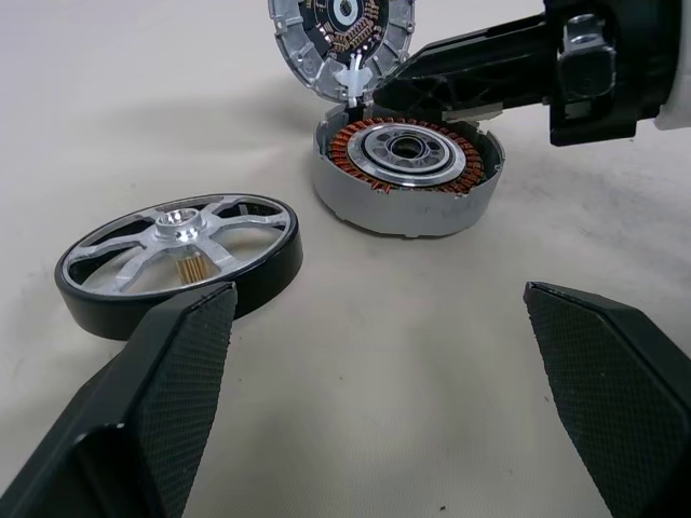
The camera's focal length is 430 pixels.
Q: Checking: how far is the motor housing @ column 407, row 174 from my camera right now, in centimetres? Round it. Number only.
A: 20
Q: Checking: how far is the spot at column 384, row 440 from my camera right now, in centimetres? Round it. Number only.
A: 12
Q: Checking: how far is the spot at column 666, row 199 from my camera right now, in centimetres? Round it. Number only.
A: 23
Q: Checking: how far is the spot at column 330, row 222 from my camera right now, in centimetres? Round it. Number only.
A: 20
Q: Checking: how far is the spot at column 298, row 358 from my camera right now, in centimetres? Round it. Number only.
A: 14
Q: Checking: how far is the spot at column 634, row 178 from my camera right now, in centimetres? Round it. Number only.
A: 24
